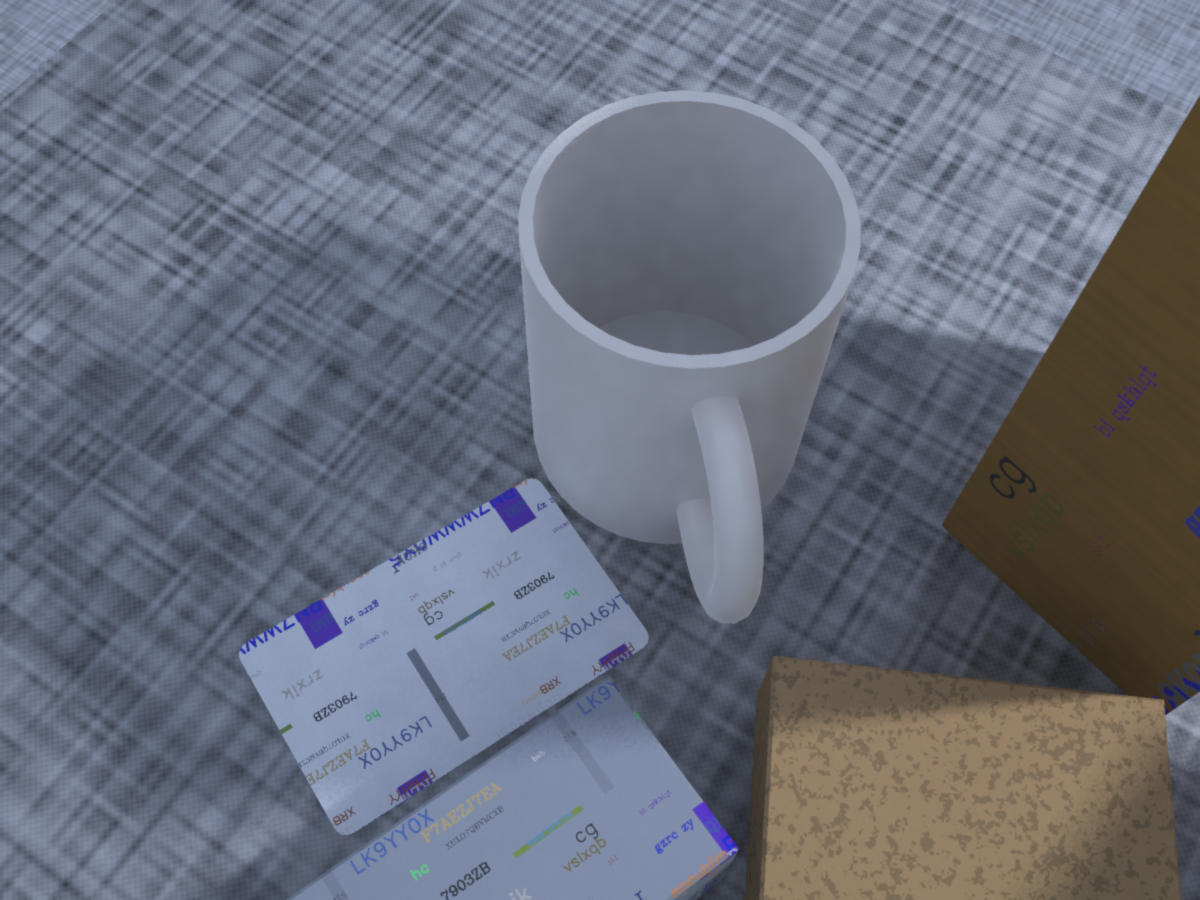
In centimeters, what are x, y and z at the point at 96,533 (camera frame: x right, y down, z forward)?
(-12.7, 2.1, 32.9)

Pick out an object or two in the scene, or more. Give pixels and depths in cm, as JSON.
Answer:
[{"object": "mug", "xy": [685, 275], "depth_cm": 34.1}]

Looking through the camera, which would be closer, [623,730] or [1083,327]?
[1083,327]

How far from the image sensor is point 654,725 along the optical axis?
0.31 m

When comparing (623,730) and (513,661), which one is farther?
(513,661)

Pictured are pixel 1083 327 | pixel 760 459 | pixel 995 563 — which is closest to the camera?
pixel 1083 327

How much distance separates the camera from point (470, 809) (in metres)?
0.26

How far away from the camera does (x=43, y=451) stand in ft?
1.11

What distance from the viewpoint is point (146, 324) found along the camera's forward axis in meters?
0.36

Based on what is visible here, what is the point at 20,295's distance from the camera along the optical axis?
1.187 ft

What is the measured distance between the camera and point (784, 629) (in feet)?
1.05

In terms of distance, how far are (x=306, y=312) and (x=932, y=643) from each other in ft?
0.62

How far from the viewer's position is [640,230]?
12.71 inches

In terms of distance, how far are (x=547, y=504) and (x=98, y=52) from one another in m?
0.21

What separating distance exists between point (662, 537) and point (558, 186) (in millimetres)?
93

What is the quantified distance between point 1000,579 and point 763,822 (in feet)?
0.32

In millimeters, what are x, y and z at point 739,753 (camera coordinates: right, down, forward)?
(33, 71, 305)

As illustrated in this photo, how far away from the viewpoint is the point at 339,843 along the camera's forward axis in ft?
0.97
